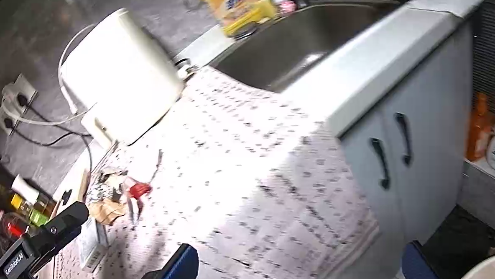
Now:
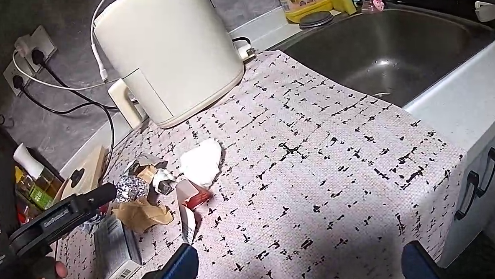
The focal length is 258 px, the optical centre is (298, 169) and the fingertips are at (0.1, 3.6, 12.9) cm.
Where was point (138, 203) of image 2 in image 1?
[104, 202]
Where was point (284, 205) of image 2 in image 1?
[189, 184]
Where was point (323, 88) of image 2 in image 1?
[232, 91]
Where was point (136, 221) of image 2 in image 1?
[105, 216]
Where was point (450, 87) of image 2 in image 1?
[332, 64]
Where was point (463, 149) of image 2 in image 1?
[324, 116]
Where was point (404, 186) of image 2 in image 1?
[265, 155]
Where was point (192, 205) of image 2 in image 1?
[137, 196]
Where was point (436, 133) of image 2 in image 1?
[301, 108]
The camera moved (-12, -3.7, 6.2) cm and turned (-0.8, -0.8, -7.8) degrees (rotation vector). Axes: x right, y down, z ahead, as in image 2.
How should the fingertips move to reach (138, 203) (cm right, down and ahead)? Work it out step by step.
In image 1: (104, 202)
Lens distortion: too large to triangulate
Depth by eye ≈ 27.4 cm
Right of the camera ≈ -20.0 cm
Down from the camera ≈ 4.2 cm
Offset = (right, down, depth) - fingertips = (-20.0, 4.2, 27.4) - (0.1, 3.6, 12.9) = (-20.1, 0.6, 14.5) cm
Between the fingers? no
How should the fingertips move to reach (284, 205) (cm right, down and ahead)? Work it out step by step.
In image 1: (189, 184)
Lens distortion: too large to triangulate
Depth by eye ≈ 24.3 cm
Right of the camera = (x - centre x) × depth / focal length = (284 - 298) × 24.3 / 258 = -1.3 cm
Down from the camera = (y - centre y) × depth / focal length = (205 - 169) × 24.3 / 258 = 3.4 cm
Offset = (right, down, depth) - fingertips = (-1.3, 3.4, 24.3) - (0.1, 3.6, 12.9) = (-1.4, -0.2, 11.4) cm
Between the fingers? no
